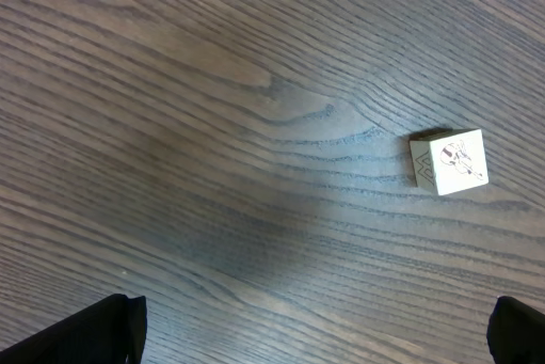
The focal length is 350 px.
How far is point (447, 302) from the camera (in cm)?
23.5
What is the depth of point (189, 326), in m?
0.220
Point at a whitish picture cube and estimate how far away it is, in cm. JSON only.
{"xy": [448, 154], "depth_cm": 18.8}
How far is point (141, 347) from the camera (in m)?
0.103
